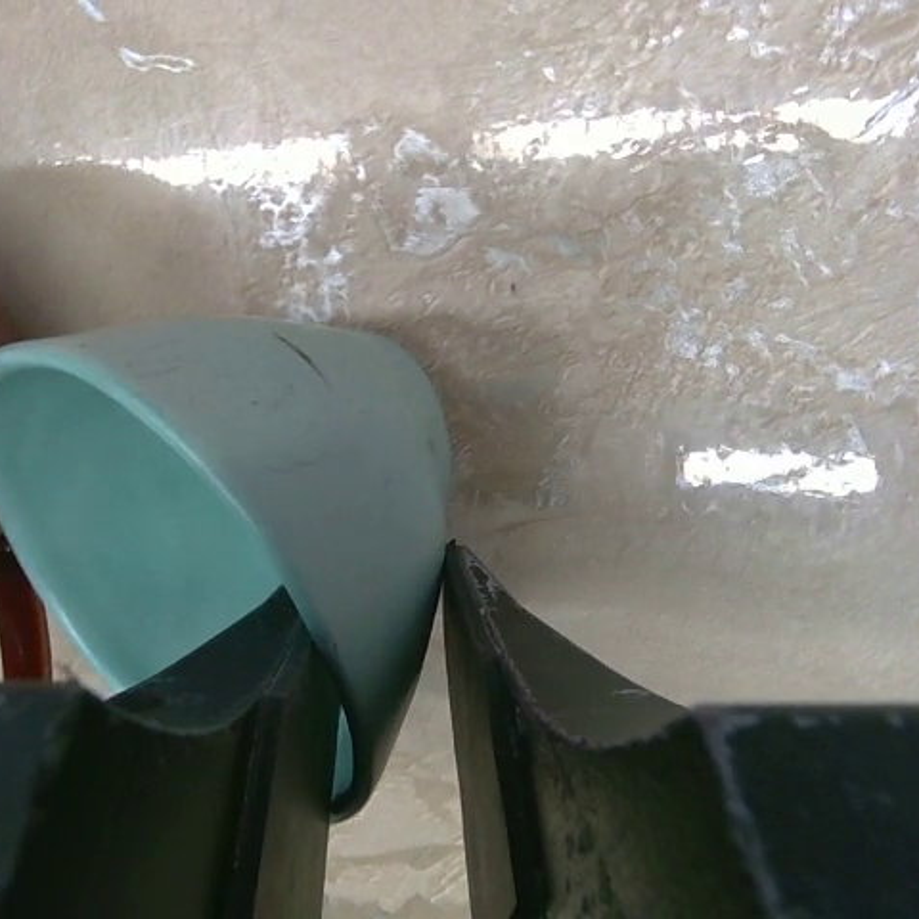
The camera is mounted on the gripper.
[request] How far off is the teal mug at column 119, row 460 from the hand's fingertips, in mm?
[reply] 58 mm
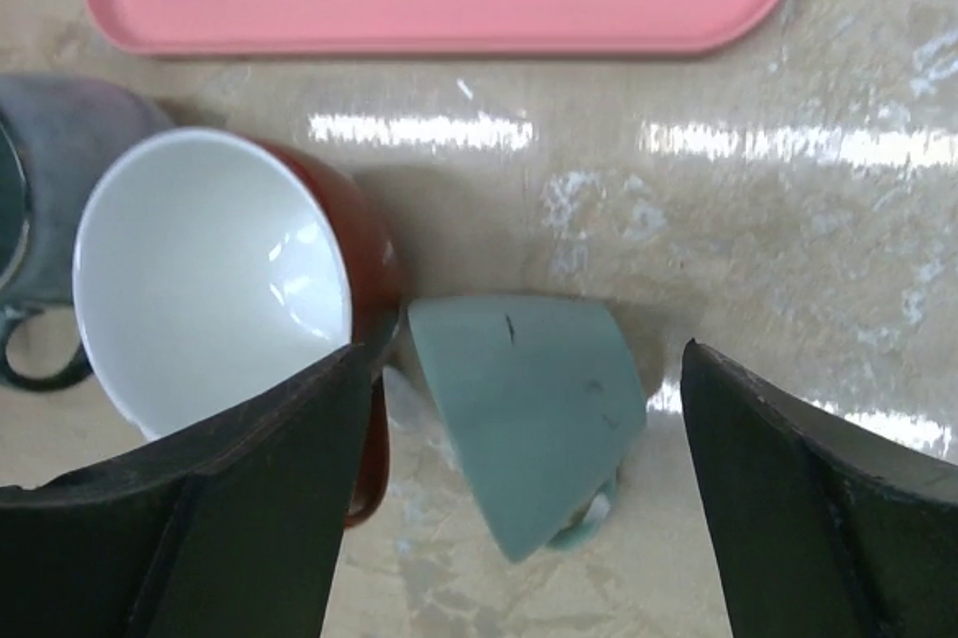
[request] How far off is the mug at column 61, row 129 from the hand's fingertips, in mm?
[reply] 199 mm
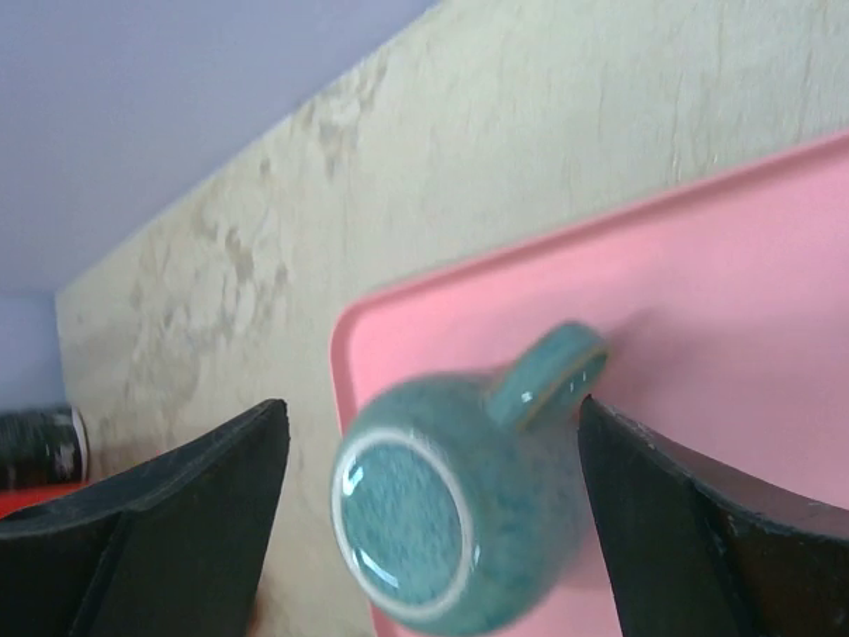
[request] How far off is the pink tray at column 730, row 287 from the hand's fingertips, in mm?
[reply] 135 mm
